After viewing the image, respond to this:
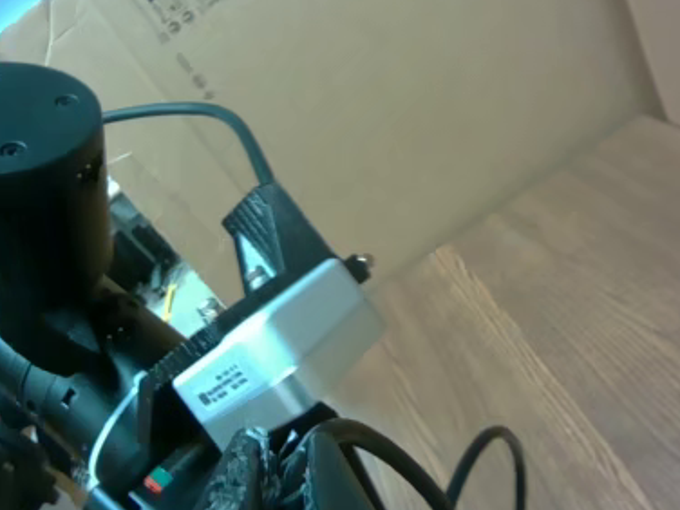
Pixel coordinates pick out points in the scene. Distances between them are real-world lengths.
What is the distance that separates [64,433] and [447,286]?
2.591 ft

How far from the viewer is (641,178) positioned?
2.860 feet

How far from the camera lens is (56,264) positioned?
0.17m

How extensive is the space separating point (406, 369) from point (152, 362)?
684mm

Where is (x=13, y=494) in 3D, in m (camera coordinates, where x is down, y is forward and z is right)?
(0.165, 0.390, -0.225)

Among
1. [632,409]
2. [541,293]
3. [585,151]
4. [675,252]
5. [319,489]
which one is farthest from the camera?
[585,151]

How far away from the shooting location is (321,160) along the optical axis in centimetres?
92.1

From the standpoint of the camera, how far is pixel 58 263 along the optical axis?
171mm

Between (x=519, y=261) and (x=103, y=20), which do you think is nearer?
(x=103, y=20)

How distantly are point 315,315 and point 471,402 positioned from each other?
649 millimetres

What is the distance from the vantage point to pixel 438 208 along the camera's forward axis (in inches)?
39.55

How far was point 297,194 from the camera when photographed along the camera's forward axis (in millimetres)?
938

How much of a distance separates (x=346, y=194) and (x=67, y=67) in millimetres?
454

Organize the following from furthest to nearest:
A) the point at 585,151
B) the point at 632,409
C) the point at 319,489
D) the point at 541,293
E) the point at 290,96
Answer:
the point at 585,151
the point at 290,96
the point at 541,293
the point at 632,409
the point at 319,489

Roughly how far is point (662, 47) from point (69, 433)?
91.1cm

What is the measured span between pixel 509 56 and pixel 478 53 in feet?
0.17

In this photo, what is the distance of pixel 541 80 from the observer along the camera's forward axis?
939 millimetres

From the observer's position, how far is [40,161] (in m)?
0.15

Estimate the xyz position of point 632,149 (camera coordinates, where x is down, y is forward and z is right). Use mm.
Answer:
(-164, 933, 450)

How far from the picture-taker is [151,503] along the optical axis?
0.510 feet

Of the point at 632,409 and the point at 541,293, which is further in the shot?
the point at 541,293

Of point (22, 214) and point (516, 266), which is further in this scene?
point (516, 266)

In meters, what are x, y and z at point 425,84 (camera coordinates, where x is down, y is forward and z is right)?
(-0.261, 0.902, 0.130)
